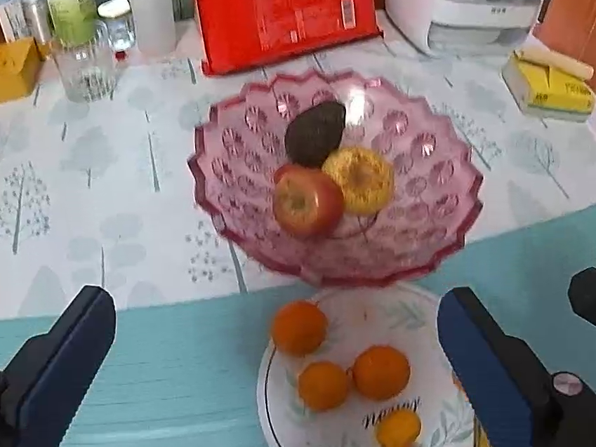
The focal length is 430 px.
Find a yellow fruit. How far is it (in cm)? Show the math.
Pixel: (359, 180)
Edge pixels: (346, 146), (380, 211)
Size in pixels = √((380 − 346)² + (211 − 146)²) = 73 px
Actual size ≈ 6.9 cm
Depth = focal length × actual size / size in pixels = 430 × 6.9 / 73 = 40.6 cm
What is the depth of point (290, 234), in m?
0.379
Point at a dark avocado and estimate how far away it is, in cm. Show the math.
Pixel: (315, 135)
Edge pixels: (287, 125), (342, 138)
Size in pixels = √((342 − 287)² + (138 − 125)²) = 57 px
Actual size ≈ 5.7 cm
Depth = focal length × actual size / size in pixels = 430 × 5.7 / 57 = 43.0 cm
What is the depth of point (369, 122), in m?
0.481
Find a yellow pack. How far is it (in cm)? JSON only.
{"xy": [547, 89], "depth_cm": 53.1}
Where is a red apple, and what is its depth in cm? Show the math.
Pixel: (307, 201)
Edge pixels: (272, 197), (344, 210)
Size in pixels = √((344 − 272)² + (210 − 197)²) = 73 px
Actual size ≈ 6.4 cm
Depth = focal length × actual size / size in pixels = 430 × 6.4 / 73 = 37.7 cm
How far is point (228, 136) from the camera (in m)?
0.434
